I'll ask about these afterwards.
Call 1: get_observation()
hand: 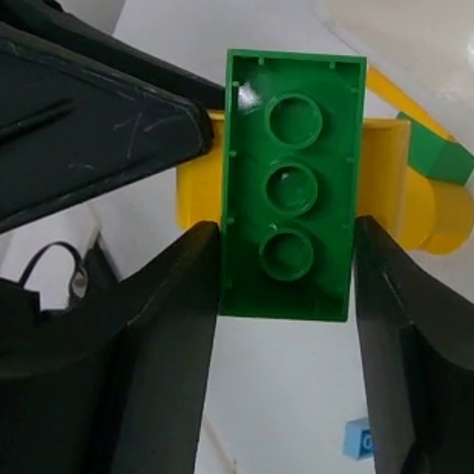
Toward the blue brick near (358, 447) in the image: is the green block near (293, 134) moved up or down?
down
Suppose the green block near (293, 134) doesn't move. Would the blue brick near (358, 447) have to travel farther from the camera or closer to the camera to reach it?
closer
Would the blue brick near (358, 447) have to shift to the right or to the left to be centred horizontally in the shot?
left
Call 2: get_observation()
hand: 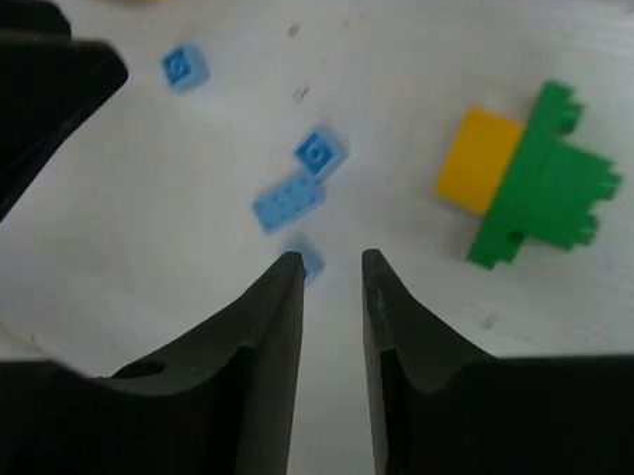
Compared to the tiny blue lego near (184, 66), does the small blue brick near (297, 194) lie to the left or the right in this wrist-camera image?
right
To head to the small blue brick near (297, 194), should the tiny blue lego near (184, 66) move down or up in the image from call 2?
down
